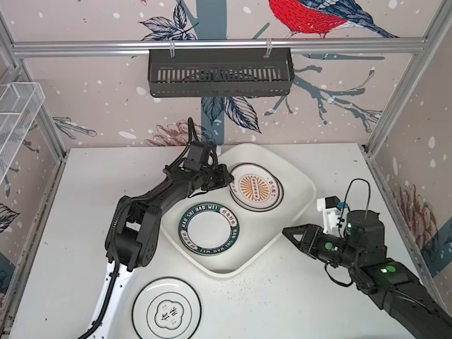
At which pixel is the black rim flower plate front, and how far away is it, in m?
(167, 313), 0.849 m
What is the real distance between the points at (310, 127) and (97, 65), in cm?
77.6
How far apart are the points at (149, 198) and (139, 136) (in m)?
0.600
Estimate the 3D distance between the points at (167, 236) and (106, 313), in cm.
29.0
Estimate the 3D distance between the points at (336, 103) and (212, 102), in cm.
43.2
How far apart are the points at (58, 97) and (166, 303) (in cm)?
74.6
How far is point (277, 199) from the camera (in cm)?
106.8
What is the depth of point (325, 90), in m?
1.094
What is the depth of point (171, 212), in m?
1.034
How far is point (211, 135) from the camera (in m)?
1.236
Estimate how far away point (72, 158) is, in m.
1.234
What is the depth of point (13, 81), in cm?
93.9
